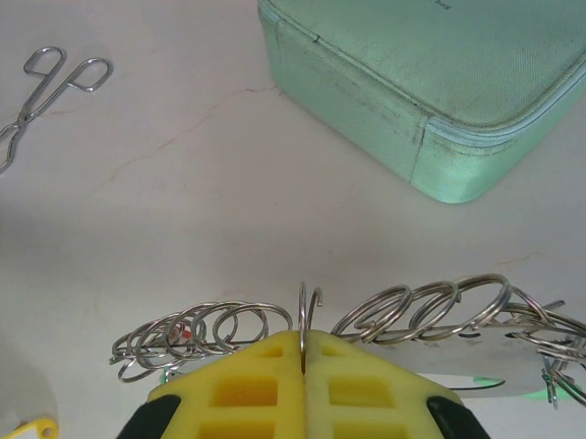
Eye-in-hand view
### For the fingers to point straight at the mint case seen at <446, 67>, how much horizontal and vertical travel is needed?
101 mm right; 36 mm up

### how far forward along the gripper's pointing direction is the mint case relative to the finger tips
~228 mm

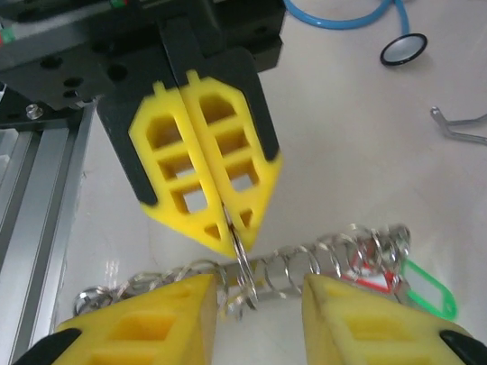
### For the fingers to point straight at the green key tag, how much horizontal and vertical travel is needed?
113 mm right; 100 mm down

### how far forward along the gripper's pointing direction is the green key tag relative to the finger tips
~82 mm

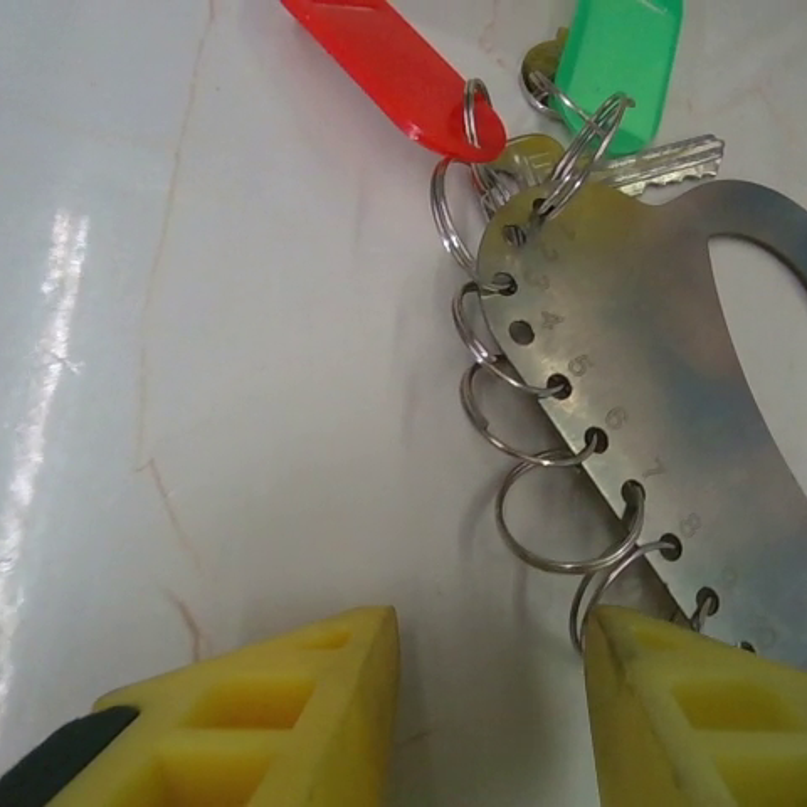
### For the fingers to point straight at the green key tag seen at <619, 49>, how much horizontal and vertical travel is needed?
24 mm right; 76 mm up

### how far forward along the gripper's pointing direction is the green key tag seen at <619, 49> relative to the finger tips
~75 mm

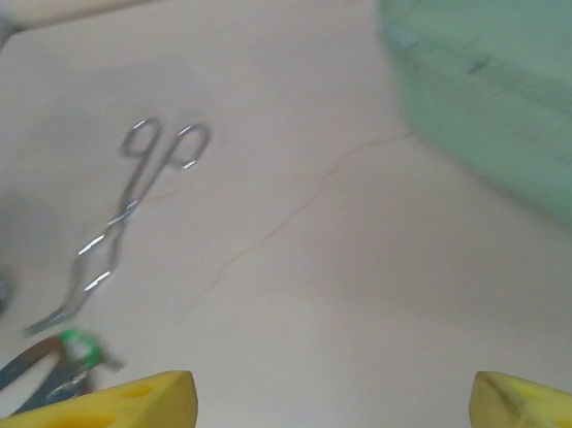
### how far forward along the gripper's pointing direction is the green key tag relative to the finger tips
~189 mm

